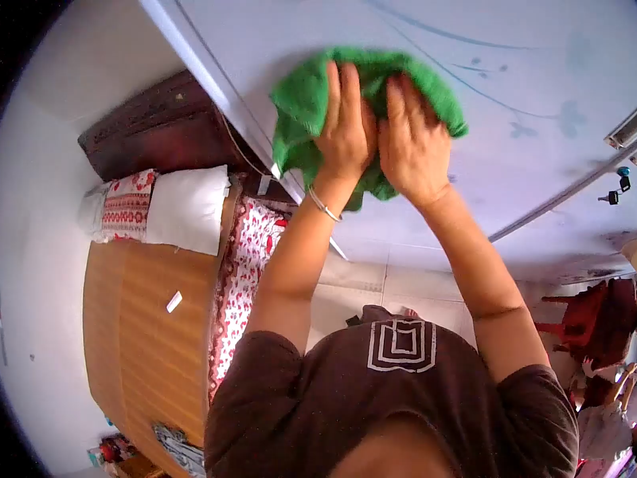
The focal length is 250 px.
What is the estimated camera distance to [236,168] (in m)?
1.169

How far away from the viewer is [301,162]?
0.347 m

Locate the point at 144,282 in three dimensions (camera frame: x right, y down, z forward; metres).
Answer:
(-1.155, 0.256, 1.289)

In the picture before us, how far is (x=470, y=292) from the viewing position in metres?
0.271

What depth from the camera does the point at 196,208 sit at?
3.856 ft

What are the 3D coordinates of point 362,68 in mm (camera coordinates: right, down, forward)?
(32, -149, 174)

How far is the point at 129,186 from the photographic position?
133.1 centimetres

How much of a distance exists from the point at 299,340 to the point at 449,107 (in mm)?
333

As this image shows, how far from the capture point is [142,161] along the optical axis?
51.31 inches

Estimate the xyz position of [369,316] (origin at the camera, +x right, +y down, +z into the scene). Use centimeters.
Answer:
(11.1, 17.3, 52.1)

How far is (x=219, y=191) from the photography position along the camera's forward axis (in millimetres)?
1139

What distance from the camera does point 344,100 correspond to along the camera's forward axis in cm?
20.5

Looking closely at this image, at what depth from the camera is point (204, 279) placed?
1.142 meters

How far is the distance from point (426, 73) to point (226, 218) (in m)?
1.136

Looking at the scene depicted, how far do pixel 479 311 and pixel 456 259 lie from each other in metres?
0.088

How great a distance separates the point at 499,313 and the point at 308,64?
1.150 feet
